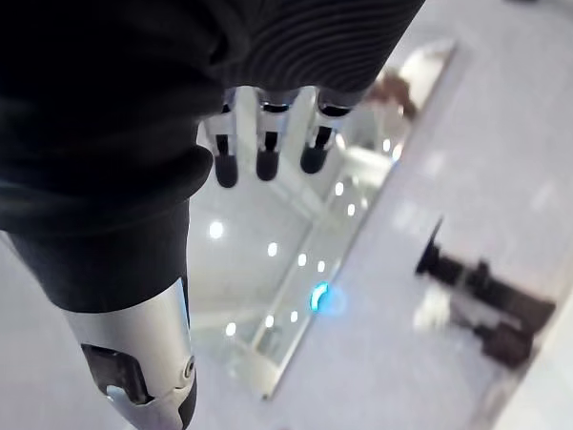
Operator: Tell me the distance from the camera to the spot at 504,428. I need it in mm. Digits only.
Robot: 337
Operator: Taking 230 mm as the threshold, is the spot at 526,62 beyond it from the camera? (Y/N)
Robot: Y
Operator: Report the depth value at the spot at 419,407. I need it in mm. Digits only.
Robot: 466
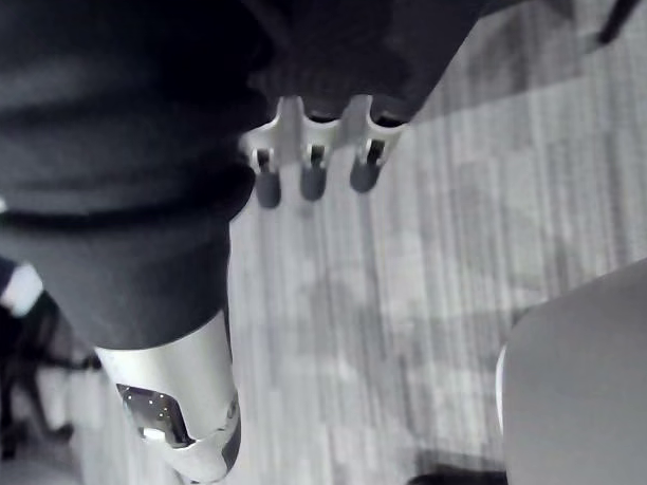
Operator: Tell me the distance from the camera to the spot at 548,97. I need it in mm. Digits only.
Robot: 475
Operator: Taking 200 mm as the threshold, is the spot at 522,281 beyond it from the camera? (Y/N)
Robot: Y
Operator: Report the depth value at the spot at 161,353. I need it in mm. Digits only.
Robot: 65
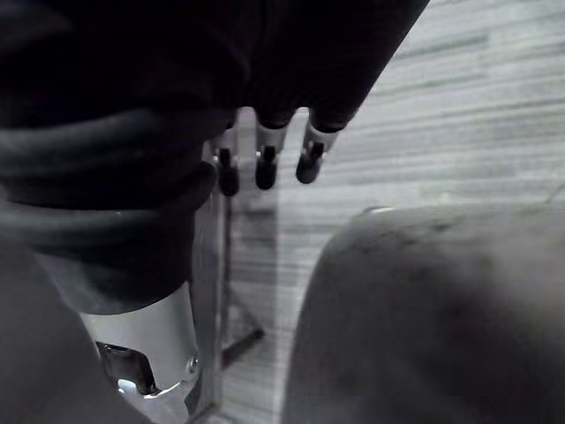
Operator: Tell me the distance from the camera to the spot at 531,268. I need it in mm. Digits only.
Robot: 117
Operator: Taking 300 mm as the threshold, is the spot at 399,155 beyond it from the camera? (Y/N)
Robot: Y
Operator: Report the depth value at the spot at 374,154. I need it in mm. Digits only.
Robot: 549
